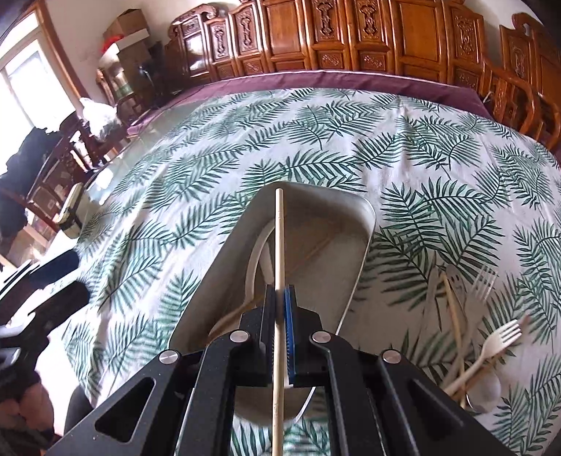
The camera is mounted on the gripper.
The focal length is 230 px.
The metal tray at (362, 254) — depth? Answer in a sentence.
I'd say 22.2 cm.
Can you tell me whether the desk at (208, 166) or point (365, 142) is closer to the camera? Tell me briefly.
Closer: point (365, 142)
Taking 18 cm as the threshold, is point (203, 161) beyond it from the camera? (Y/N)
Y
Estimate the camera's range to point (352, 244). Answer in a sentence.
I'd estimate 23.0 cm.
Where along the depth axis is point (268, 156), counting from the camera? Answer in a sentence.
I'd say 36.1 cm.
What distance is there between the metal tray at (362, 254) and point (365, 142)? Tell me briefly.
20.8 cm or so.
